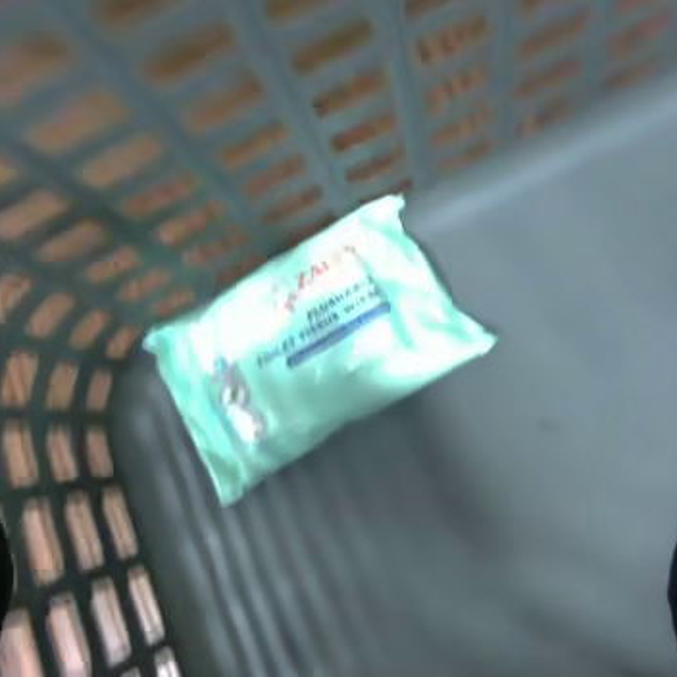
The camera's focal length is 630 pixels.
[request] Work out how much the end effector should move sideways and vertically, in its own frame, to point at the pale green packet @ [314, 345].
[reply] Move the gripper 0.7 cm to the left and 5.0 cm down.
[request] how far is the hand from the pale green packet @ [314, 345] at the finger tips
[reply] Around 17.5 cm, I'd say.
